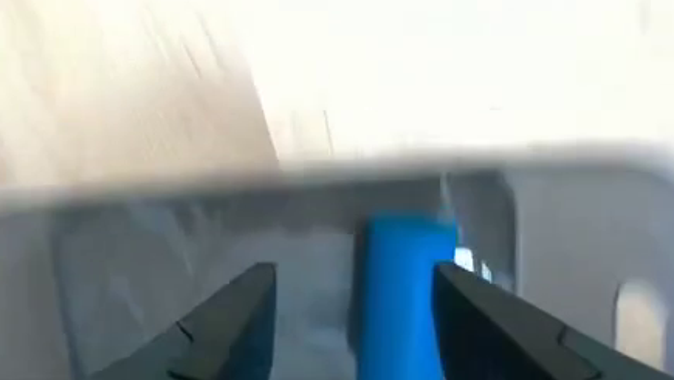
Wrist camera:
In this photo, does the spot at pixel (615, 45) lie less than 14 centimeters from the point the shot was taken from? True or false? False.
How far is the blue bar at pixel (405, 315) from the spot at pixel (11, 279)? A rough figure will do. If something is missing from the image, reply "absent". Roughly 15 centimeters.
